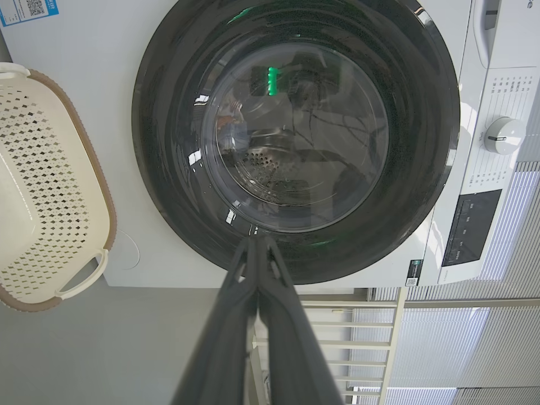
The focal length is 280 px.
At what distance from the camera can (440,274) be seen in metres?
0.489

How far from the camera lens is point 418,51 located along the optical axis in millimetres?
334

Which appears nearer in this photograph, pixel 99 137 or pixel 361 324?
pixel 99 137

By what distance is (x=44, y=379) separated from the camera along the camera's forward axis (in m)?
0.464

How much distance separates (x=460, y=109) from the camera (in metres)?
0.375

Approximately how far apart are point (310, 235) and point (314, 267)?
0.053 metres

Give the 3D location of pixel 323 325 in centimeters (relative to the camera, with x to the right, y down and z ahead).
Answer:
(32.1, 74.4, 167.4)

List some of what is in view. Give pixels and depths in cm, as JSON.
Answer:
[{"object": "cream basket", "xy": [7, 186], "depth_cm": 41.8}, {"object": "knob", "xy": [504, 134], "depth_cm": 37.4}]

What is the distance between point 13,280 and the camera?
14.85 inches

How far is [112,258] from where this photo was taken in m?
0.570

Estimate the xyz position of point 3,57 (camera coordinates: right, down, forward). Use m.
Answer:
(-0.429, -0.234, 0.403)

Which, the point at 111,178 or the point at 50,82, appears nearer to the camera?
the point at 50,82

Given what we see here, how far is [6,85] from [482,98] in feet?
2.083

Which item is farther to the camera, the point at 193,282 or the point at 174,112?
the point at 193,282

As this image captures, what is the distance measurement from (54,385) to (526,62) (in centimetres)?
91.2

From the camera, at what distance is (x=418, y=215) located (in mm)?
408

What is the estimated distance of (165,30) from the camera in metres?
0.343

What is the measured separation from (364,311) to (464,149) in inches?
55.75
